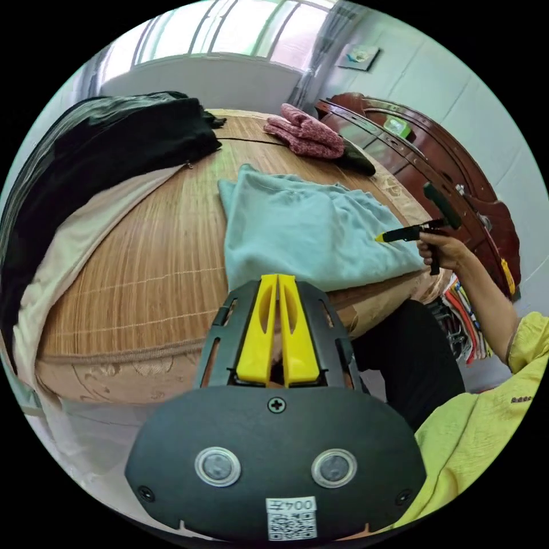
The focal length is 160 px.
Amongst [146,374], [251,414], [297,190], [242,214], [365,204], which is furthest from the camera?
[365,204]

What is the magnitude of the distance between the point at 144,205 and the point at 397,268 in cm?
68.4

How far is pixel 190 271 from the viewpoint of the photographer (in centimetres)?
25.0

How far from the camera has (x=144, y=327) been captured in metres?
0.187

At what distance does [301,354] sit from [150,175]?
1.753ft

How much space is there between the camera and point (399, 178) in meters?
0.778

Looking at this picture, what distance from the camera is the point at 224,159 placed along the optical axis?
46.1cm

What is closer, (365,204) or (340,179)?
(365,204)

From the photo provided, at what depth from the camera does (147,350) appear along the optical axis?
0.568 ft

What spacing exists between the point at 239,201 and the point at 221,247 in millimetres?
107

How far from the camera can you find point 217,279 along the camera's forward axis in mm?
258

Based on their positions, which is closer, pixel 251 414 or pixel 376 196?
pixel 251 414

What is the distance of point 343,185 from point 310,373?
766mm

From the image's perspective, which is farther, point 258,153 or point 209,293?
point 258,153

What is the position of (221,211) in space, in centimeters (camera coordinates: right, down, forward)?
(-12.4, -15.6, 33.9)

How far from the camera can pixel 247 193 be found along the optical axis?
1.079 ft

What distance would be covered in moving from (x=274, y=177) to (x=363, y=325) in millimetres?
479

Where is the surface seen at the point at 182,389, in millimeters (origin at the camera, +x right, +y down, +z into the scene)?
(-137, 160, 179)

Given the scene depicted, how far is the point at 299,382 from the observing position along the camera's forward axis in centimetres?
6.2

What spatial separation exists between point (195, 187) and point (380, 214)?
2.038 ft

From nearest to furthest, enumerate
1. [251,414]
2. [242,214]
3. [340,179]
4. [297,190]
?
[251,414], [242,214], [297,190], [340,179]

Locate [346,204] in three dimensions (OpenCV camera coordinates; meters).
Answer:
(0.212, -0.224, 0.425)

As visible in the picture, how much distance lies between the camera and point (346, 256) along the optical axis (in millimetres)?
317
